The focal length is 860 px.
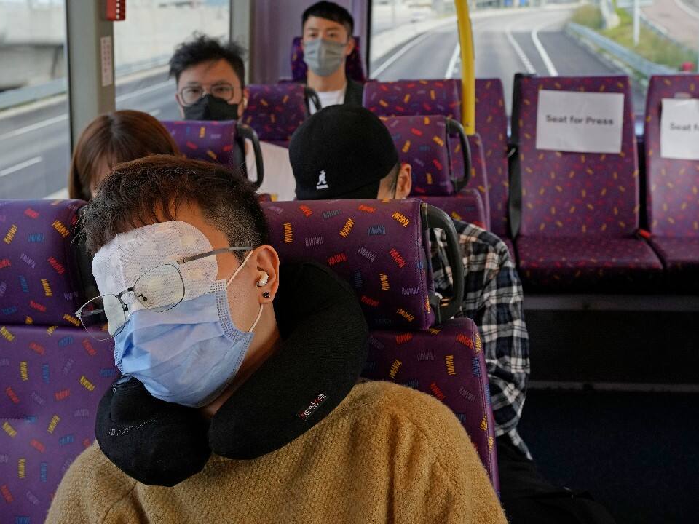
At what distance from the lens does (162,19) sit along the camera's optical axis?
5.00m

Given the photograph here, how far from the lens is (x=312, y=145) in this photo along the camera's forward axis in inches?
93.0

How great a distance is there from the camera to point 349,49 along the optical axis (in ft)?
16.3

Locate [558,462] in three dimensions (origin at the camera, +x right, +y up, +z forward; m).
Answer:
(0.83, -0.80, 3.43)

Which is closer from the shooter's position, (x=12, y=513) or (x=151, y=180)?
(x=151, y=180)

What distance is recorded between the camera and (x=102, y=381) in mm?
1697

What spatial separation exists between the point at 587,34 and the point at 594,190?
2.15 metres

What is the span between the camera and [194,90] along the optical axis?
381 centimetres

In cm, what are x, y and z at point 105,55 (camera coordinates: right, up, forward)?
(-108, 91, 380)

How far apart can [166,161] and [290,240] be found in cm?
30

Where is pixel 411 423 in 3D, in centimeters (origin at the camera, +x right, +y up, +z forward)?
(9, -25, 131)

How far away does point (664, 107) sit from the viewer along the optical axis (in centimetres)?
461

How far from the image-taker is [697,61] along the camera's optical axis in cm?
604

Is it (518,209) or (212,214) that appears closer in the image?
(212,214)

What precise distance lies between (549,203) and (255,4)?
3.21m

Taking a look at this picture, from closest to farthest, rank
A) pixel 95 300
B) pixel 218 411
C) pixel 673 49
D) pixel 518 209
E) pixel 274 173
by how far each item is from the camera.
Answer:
pixel 218 411 < pixel 95 300 < pixel 274 173 < pixel 518 209 < pixel 673 49

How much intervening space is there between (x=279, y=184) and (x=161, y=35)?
5.28 feet

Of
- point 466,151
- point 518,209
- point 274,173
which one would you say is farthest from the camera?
point 518,209

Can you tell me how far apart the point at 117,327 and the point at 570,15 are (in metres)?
5.79

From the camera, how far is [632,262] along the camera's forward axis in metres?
4.12

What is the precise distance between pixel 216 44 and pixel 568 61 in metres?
3.51

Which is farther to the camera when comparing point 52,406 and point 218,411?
point 52,406

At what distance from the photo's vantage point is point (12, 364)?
5.66 feet
